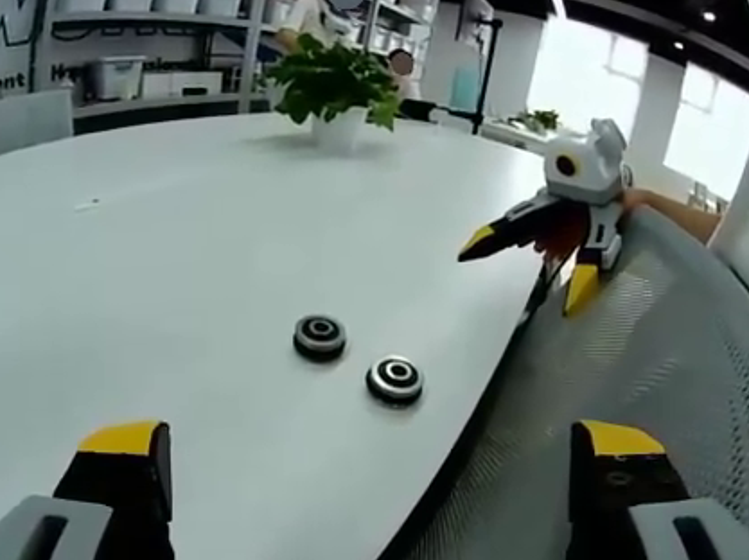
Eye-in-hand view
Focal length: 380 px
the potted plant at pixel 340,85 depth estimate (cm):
88
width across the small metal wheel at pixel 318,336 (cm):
4
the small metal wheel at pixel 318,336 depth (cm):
30
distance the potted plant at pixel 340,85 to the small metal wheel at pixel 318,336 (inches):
30
